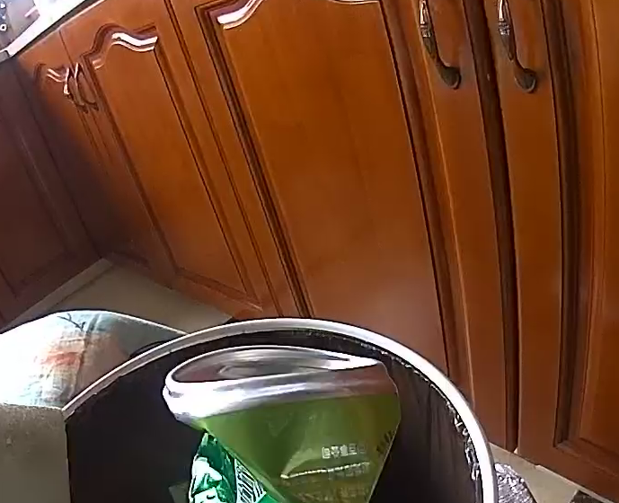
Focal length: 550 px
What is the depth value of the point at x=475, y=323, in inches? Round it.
~23 in
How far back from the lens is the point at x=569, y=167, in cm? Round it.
~42 cm
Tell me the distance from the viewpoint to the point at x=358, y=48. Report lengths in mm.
~513 mm
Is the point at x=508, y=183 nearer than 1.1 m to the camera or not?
yes
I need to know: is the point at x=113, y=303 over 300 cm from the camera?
no
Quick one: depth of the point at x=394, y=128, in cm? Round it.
~54 cm
